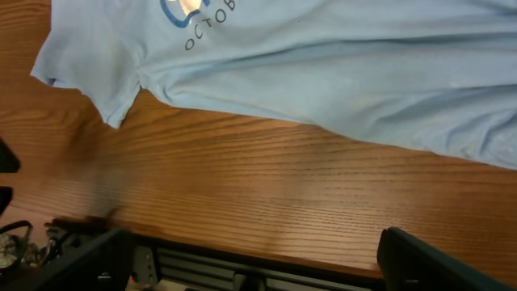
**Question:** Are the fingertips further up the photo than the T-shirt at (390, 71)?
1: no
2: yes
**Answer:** 1

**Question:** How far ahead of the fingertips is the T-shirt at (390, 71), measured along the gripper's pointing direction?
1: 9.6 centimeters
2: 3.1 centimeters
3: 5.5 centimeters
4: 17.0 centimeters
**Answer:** 4

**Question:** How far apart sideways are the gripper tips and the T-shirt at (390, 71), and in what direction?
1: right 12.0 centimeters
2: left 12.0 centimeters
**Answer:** 1

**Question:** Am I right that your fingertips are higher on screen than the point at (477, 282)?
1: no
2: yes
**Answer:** 2

